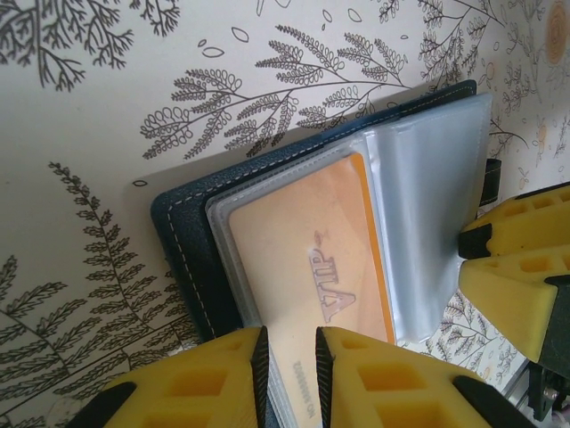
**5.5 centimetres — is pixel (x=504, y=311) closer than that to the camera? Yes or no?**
No

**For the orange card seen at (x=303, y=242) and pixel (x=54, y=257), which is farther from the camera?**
The orange card seen at (x=303, y=242)

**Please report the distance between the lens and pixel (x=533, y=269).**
13.4 centimetres

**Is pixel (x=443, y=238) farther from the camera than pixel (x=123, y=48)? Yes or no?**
Yes

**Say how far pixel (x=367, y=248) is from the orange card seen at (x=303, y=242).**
3.2 centimetres

